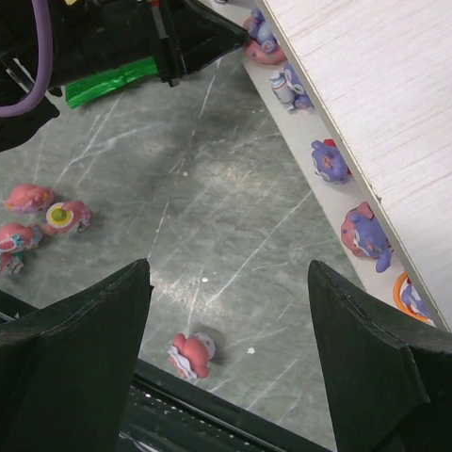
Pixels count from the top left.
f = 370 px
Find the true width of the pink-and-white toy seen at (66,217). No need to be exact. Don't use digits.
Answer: Thirty-eight millimetres
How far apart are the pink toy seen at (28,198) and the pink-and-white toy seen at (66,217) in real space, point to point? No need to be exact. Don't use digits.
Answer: Sixty-three millimetres
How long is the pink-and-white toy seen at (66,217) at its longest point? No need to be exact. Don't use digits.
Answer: Fifty-seven millimetres
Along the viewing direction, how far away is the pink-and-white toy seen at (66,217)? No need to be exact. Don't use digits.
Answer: Four hundred seventy-two millimetres
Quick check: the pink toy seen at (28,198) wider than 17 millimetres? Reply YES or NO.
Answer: YES
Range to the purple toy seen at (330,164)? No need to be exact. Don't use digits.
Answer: Three hundred forty millimetres
